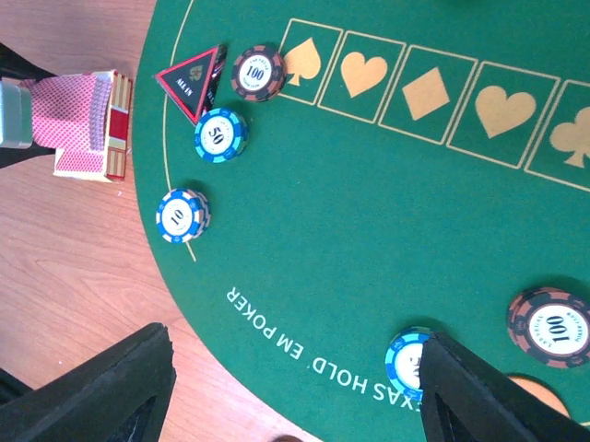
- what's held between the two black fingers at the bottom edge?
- nothing, they look open
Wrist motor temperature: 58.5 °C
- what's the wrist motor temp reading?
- 58.5 °C
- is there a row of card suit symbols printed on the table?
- Yes, there's a row of suit symbols in outlined boxes.
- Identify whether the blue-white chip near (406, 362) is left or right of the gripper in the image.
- Right, I think.
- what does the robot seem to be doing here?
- It seems to be handling poker chips and cards on a game table.
